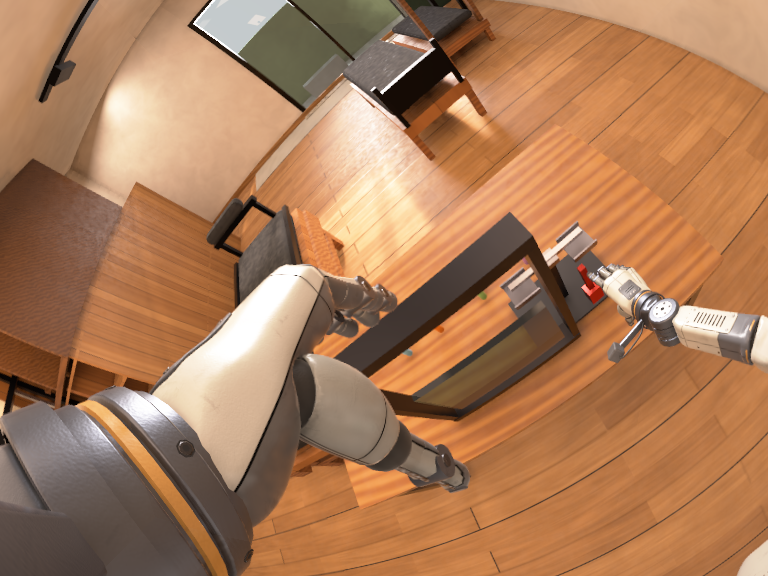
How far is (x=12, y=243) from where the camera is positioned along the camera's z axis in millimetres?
1594

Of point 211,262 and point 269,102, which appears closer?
point 211,262

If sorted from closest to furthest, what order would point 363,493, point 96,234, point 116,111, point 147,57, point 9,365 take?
point 363,493 → point 9,365 → point 96,234 → point 147,57 → point 116,111

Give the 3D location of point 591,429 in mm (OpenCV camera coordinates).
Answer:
(990, 675, 1309)

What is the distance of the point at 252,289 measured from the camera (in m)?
2.345

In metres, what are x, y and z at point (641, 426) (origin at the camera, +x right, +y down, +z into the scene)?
(1.189, 0.640, 1.155)

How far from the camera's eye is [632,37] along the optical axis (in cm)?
176.3

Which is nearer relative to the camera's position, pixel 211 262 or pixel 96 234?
pixel 96 234

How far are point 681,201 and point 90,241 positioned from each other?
4.642 m

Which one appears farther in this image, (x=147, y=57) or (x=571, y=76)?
(x=147, y=57)

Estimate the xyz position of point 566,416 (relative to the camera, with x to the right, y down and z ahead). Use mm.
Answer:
(895, 631, 1414)

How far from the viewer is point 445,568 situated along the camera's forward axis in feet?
4.644

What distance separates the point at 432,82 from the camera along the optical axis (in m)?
2.143

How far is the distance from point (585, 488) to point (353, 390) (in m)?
1.727

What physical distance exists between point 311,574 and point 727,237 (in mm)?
3465

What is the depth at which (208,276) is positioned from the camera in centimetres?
369.5

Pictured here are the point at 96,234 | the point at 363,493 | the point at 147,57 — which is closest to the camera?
the point at 363,493

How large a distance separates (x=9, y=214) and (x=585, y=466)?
181.06 inches

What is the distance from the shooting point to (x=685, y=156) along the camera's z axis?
53.06 inches

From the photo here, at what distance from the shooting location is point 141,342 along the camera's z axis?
2.419m

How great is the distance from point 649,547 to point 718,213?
1.713 metres

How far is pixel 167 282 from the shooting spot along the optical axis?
3.092m

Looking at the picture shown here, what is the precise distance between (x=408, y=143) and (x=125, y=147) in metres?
4.831
